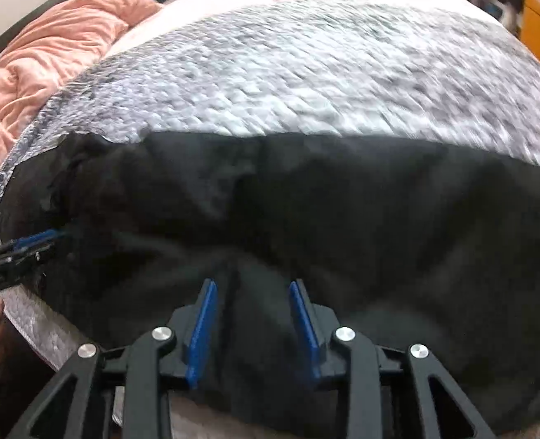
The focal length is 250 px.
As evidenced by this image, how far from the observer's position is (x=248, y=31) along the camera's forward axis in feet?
1.18

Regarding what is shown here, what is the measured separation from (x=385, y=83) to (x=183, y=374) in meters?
0.29

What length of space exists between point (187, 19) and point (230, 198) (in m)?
0.72

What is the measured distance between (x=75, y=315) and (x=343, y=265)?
0.25 m

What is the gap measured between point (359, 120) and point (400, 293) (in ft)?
0.51

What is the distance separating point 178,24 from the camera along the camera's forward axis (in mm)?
539

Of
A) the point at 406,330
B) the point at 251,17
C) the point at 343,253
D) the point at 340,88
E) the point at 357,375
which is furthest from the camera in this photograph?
the point at 251,17

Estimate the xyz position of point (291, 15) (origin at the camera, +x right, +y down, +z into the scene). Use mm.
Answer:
(50, -395, 370)

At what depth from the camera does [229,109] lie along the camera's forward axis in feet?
0.82

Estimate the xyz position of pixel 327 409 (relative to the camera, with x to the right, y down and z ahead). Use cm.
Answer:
(3.5, 10.7, 11.1)

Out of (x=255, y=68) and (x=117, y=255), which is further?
(x=255, y=68)

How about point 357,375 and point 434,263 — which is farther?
point 434,263

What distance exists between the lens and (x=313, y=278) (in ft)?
0.47

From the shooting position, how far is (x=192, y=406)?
0.15 metres

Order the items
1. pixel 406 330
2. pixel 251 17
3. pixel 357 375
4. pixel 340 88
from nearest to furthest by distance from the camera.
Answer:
pixel 357 375 → pixel 406 330 → pixel 340 88 → pixel 251 17

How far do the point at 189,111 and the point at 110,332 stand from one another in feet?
0.82

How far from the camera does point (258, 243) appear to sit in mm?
161

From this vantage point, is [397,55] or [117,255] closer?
[117,255]

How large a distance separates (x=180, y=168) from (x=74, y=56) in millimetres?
931

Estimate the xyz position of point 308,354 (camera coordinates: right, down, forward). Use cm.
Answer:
(1.3, 4.4, 7.5)

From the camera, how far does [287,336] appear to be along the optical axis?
0.13 meters

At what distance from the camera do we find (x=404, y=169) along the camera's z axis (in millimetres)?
154

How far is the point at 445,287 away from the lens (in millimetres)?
118
